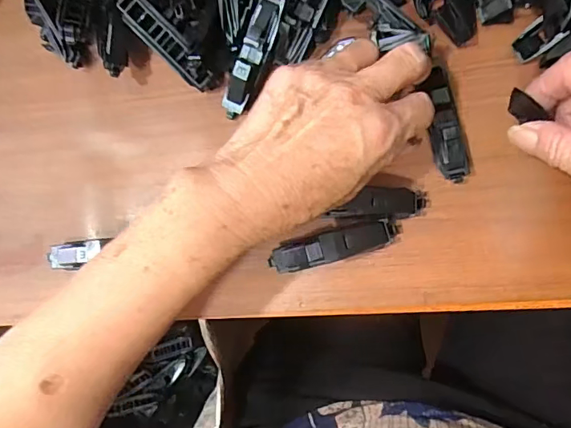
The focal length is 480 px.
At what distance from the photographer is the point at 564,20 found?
0.918ft

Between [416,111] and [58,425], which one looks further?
[416,111]

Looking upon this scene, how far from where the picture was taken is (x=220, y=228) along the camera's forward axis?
233 millimetres

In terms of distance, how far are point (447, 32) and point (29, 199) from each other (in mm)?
311

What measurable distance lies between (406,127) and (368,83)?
30 mm

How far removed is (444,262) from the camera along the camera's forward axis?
304mm

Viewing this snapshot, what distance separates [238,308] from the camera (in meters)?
0.318

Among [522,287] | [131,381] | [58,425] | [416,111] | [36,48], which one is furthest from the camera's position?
[131,381]

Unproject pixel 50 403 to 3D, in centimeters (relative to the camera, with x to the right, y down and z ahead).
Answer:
(-10.6, 8.5, 21.6)

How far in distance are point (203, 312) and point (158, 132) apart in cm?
13.0

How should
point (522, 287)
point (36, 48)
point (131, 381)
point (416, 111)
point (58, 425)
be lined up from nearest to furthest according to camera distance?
point (58, 425) → point (416, 111) → point (522, 287) → point (36, 48) → point (131, 381)

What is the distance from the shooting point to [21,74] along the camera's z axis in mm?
357

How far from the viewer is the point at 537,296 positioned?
0.294 meters

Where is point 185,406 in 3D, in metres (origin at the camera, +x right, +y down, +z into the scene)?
(-0.131, 0.253, 0.632)

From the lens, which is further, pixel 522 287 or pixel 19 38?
pixel 19 38

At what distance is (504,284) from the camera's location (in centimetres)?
29.8

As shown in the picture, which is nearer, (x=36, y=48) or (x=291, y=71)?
(x=291, y=71)

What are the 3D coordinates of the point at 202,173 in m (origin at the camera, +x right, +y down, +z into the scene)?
(-0.042, -0.020, 0.243)

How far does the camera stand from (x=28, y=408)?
0.696ft

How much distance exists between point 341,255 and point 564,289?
13.6 cm

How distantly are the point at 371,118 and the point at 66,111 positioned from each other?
0.231m

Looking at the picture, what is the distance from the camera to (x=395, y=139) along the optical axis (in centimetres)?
24.8

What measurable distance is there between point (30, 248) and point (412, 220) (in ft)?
0.877
